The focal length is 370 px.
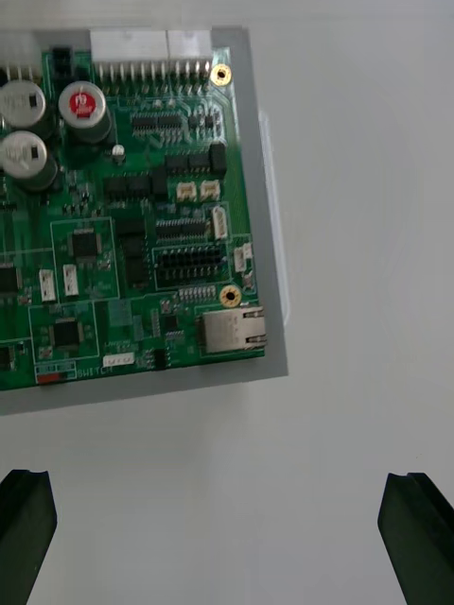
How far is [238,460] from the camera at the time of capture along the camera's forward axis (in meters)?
0.30

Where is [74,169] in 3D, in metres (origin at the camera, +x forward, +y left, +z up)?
(0.156, 0.062, 0.057)

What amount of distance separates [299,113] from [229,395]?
24.7 centimetres

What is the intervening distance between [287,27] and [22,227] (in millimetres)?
305

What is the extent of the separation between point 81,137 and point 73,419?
216 mm

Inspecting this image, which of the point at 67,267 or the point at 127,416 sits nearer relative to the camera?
the point at 67,267

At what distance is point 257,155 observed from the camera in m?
0.17

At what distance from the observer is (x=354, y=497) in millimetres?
302

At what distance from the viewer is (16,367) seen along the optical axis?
152 millimetres

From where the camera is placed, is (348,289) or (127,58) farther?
(348,289)

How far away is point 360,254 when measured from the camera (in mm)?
318

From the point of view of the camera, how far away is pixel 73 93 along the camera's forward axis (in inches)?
5.58

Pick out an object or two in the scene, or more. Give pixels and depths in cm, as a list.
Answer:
- board [123,209]: 15.8 cm

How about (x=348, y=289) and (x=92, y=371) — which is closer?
(x=92, y=371)

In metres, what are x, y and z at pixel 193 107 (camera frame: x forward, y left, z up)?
(0.162, 0.012, 0.086)

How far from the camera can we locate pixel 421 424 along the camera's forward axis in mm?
314

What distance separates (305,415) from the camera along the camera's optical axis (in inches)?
12.03

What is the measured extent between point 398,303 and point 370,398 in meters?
0.09
